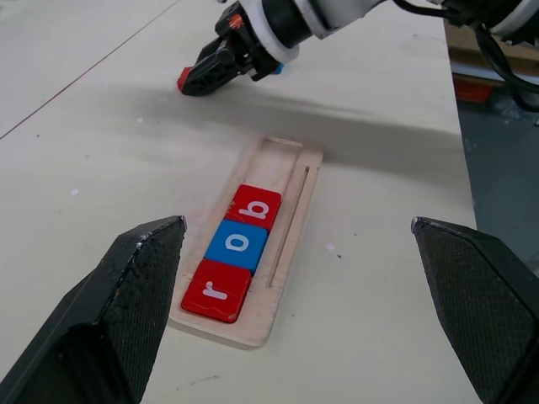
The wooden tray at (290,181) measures 6.1 cm across.
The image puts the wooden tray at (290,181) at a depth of 24.2 cm.
